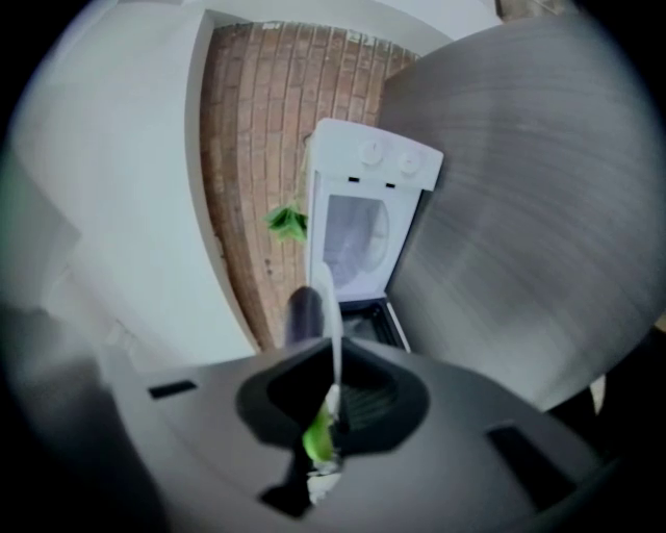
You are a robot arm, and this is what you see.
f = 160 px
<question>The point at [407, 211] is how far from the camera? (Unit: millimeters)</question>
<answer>325 mm</answer>
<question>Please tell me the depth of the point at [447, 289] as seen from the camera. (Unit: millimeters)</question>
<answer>262 mm</answer>
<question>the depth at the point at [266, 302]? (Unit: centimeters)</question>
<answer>92.2 cm</answer>
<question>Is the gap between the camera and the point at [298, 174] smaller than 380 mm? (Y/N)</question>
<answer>N</answer>
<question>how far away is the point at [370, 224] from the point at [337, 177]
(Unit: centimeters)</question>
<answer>25.0 cm</answer>
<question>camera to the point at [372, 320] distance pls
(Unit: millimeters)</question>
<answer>427 mm</answer>
